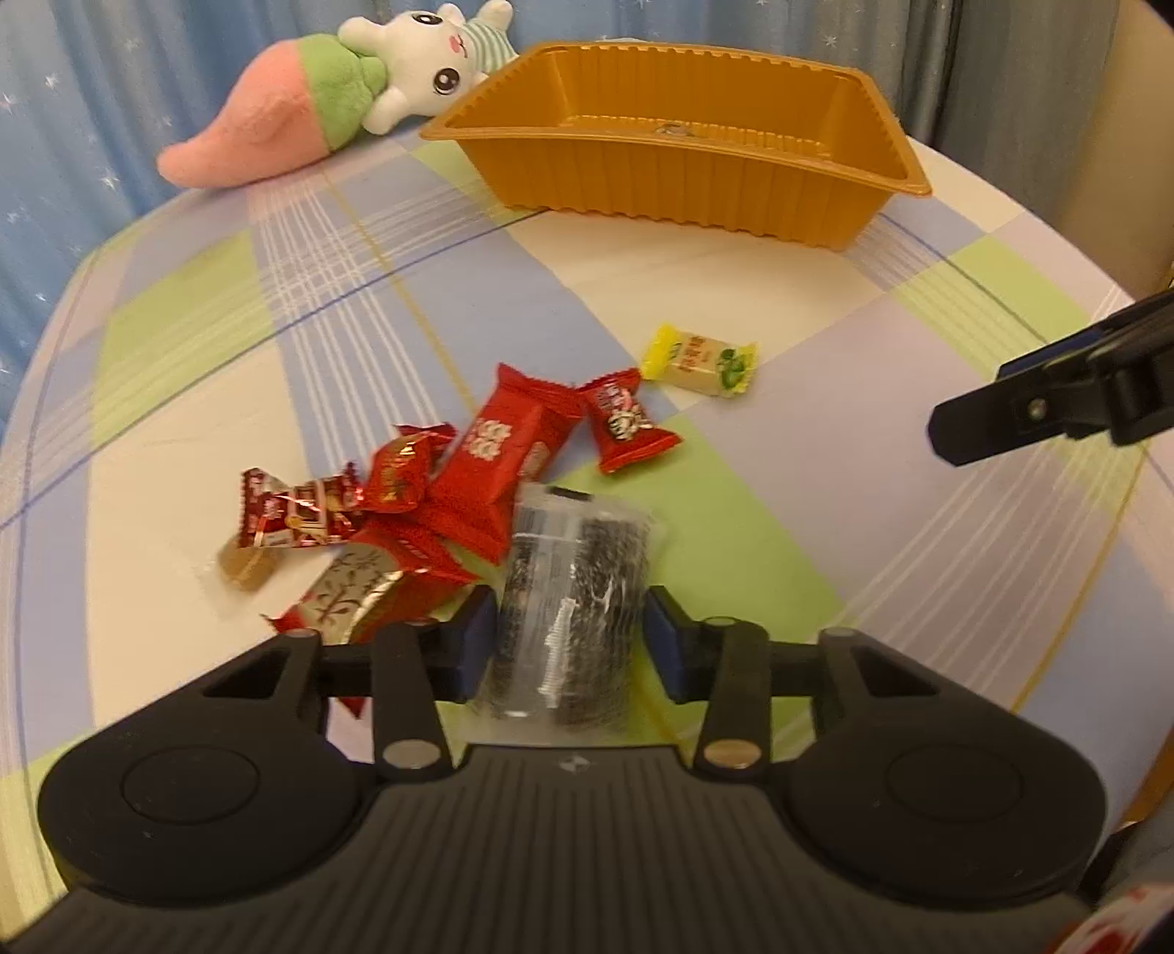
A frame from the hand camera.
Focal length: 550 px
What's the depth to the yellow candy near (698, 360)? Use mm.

214 millimeters

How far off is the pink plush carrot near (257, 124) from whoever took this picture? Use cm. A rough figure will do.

33 centimeters

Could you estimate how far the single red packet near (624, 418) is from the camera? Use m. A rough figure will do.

0.19 meters

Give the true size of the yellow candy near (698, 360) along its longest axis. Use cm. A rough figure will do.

5 centimeters

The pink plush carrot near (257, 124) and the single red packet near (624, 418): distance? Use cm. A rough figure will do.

41 centimeters

